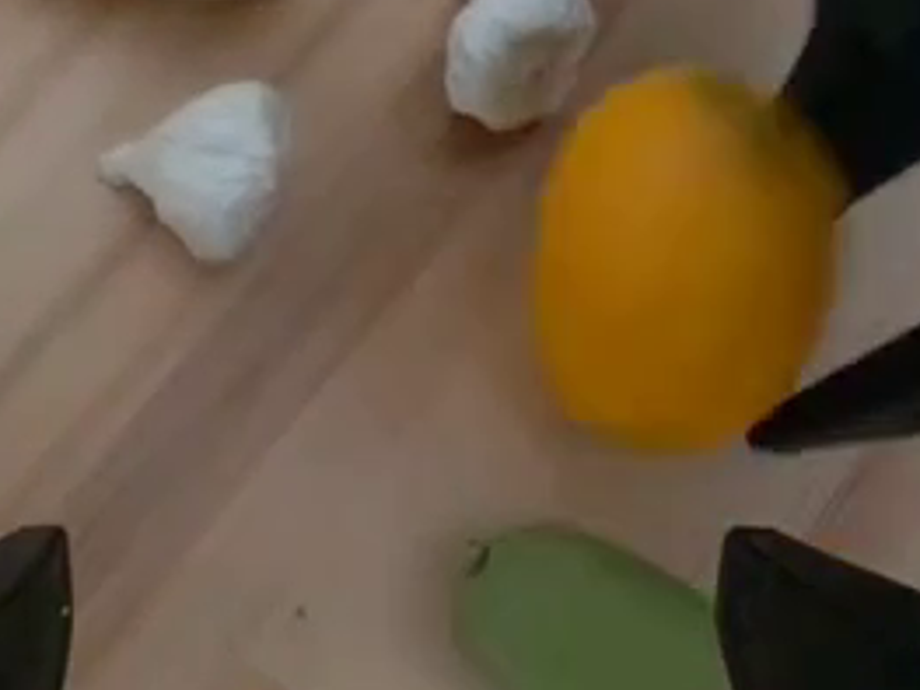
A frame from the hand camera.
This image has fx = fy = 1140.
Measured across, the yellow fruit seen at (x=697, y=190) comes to 53 mm.
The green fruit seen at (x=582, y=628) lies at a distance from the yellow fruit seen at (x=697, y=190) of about 83 mm.
